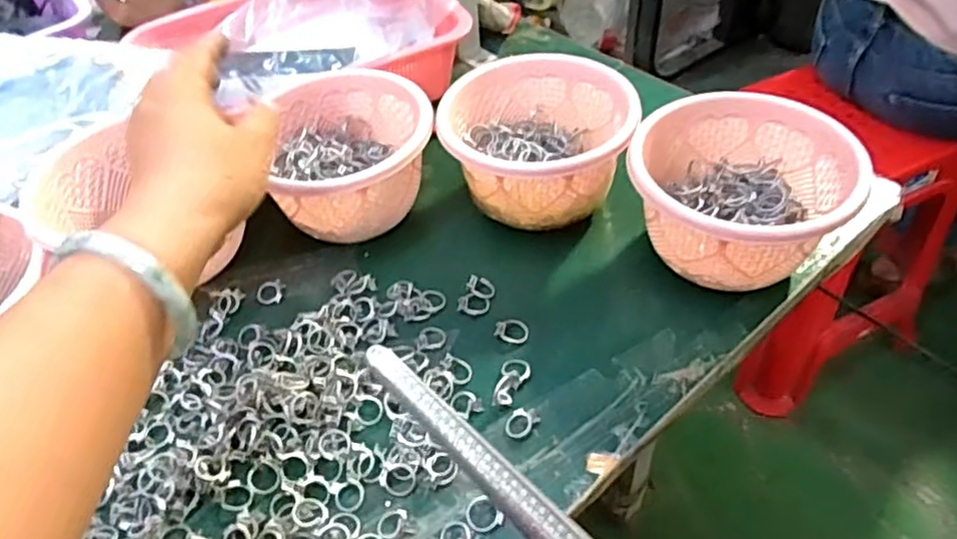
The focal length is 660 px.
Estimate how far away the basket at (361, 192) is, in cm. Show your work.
Edge pixels: (350, 68), (350, 244)
Real size ≈ 14.2 cm
Size in the image = 244 - 68 = 176 px
Depth = focal length · real size / size in the image = 660 · 14.2 / 176 = 53.2 cm
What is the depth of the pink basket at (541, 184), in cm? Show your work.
Edge pixels: (434, 119), (642, 117)
Real size ≈ 16.7 cm
Size in the image = √((642 - 434)² + (119 - 117)²) = 208 px
Depth = focal length · real size / size in the image = 660 · 16.7 / 208 = 53.0 cm
